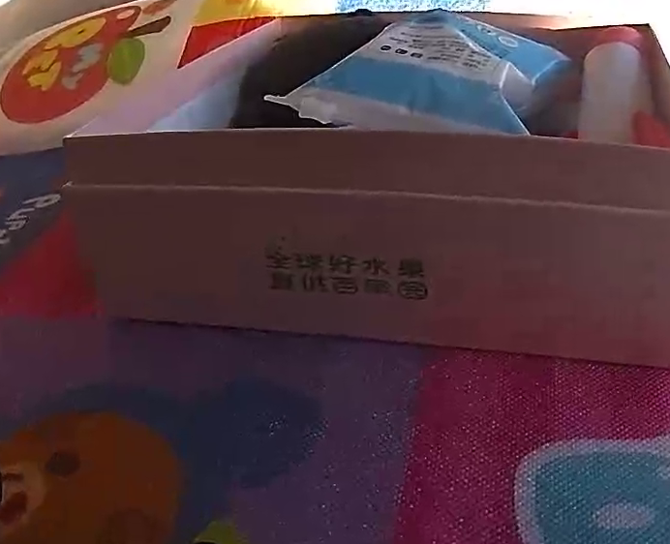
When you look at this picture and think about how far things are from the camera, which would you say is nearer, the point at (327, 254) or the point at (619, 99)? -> point at (327, 254)
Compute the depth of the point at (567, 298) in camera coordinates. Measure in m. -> 0.196
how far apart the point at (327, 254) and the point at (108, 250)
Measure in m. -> 0.081
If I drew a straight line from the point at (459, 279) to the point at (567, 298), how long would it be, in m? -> 0.031
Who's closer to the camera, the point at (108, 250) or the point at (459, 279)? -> point at (459, 279)
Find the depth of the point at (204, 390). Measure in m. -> 0.215
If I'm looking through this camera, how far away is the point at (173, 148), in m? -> 0.213
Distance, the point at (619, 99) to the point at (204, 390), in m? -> 0.177
